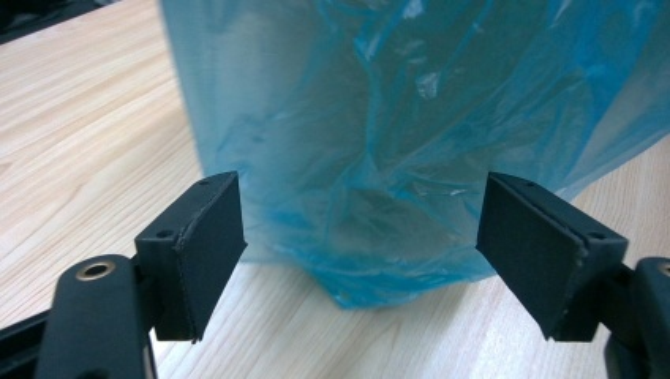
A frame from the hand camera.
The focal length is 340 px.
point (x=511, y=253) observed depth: 91 millimeters.
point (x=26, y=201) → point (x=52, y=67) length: 174 millimeters.
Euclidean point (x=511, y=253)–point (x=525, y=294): 11 millimeters.
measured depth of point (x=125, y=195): 236 millimeters.
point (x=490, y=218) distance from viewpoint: 100 millimeters.
